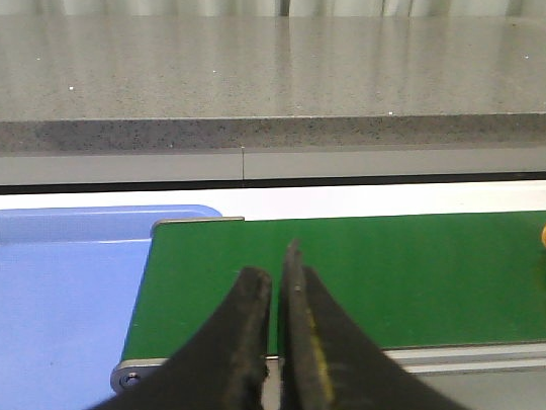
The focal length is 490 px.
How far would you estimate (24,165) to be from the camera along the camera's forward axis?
587mm

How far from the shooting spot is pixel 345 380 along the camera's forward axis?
0.07m

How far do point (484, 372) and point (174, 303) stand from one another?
0.704 ft

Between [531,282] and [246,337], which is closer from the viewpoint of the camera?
[246,337]

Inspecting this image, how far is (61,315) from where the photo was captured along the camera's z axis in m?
0.43

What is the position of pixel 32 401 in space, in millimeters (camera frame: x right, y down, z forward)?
(-167, 136, 357)

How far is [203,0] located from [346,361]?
3.601ft

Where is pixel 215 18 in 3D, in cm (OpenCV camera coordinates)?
(-12.4, -40.5, 106.7)

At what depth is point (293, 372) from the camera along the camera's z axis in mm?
84

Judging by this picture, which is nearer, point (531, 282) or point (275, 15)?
point (531, 282)

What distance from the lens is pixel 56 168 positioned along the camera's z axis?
0.59 m

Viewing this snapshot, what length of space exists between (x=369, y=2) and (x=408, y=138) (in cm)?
58.0

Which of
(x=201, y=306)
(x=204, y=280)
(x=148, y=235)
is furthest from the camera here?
(x=148, y=235)

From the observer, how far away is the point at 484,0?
3.561 ft

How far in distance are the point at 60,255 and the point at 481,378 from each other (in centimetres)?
39.2

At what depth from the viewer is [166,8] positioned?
1.08m

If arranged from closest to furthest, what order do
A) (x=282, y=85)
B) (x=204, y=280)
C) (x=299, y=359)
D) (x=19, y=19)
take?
(x=299, y=359) → (x=204, y=280) → (x=282, y=85) → (x=19, y=19)

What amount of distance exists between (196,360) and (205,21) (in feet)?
3.45

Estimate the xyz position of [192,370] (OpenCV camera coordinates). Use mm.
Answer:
(-12, 24, 73)

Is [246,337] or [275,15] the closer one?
[246,337]

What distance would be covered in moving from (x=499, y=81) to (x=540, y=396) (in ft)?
1.60

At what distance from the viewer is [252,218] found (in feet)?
1.85

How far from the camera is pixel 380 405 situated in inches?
2.57
